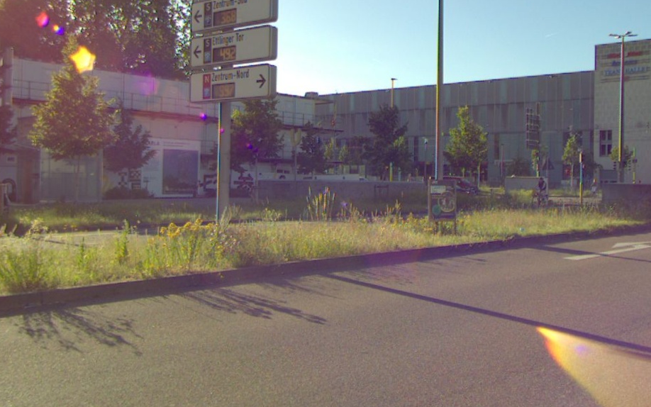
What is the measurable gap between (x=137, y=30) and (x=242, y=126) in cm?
3094

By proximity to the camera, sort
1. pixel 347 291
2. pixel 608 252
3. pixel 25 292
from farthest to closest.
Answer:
1. pixel 608 252
2. pixel 347 291
3. pixel 25 292

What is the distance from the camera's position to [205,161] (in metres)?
54.6

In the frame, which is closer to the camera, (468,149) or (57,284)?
(57,284)

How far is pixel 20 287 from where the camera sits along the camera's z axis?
7.02 metres

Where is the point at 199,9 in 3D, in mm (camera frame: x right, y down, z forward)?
(-2114, -3119, 11469)

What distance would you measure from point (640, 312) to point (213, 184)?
45722mm

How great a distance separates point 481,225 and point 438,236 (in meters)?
3.32

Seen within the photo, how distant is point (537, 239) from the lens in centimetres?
1425

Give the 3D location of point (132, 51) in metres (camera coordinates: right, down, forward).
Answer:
(-16.36, -12.38, 58.01)

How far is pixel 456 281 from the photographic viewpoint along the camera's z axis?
8888mm

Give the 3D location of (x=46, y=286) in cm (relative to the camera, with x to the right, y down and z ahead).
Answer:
(-291, 83, 720)

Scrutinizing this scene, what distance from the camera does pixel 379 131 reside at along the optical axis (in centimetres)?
3802

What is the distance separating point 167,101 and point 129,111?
250 inches

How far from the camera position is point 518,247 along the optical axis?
41.3 feet

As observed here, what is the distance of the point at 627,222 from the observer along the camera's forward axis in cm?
1844

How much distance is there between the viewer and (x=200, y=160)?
54.2 metres

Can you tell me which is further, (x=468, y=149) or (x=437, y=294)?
(x=468, y=149)

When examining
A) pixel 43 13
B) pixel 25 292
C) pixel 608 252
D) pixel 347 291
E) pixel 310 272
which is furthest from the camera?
pixel 43 13

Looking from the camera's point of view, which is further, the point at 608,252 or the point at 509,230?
the point at 509,230

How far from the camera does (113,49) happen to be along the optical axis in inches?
2245

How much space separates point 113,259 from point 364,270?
3.36 metres

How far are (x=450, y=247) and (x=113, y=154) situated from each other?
3672 centimetres
